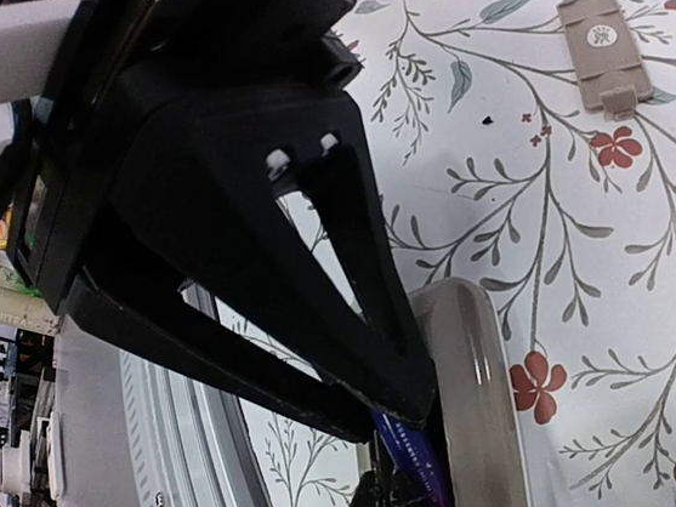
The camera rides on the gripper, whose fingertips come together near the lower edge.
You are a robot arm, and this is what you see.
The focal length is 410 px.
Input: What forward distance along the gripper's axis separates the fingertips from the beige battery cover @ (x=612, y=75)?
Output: 6.2 cm
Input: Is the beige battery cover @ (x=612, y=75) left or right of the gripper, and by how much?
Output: 7.4 cm right
